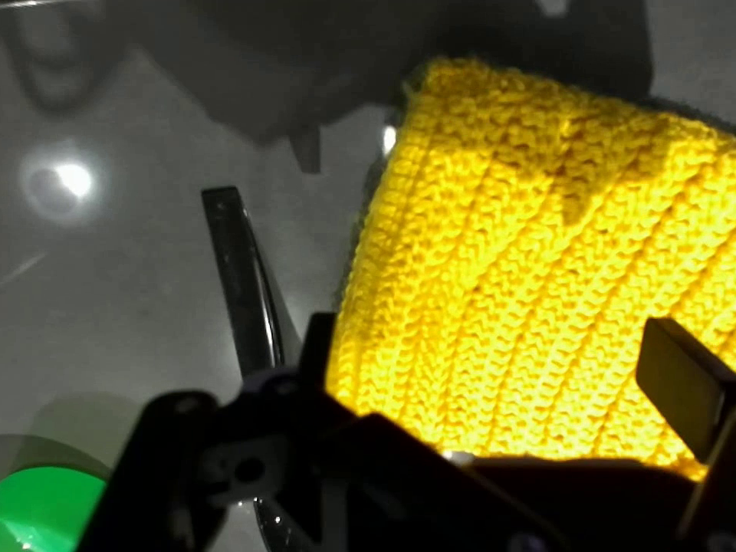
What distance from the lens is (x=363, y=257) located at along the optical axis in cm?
24.1

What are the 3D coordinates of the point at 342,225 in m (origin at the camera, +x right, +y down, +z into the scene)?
(-0.011, -0.023, 0.250)

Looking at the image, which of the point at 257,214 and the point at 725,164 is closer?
the point at 725,164

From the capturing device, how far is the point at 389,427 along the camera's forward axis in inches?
3.80

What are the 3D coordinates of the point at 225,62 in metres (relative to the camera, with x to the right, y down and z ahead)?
(-0.055, -0.084, 0.223)

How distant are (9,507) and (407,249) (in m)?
0.256

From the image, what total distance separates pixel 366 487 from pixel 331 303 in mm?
187

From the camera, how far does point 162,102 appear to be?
0.765ft

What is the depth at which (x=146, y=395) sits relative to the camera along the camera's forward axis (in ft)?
1.020

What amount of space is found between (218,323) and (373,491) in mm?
212

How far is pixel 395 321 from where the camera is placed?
23.4 cm

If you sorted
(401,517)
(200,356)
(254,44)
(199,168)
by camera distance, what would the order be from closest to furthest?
(401,517), (254,44), (199,168), (200,356)

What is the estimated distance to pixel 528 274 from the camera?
22.7 cm

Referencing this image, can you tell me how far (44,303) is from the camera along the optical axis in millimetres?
289

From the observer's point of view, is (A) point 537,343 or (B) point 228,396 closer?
(A) point 537,343

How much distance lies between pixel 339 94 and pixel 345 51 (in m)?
0.016

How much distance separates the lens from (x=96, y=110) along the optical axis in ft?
0.781

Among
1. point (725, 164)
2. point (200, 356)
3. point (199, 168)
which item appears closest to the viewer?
point (725, 164)

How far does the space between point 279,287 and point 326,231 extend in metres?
0.039

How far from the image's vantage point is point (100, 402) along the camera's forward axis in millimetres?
317

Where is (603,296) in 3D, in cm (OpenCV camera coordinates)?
(9.3, 0.8, 21.9)

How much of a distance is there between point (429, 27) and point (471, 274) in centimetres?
9.7

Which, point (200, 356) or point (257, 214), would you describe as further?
point (200, 356)
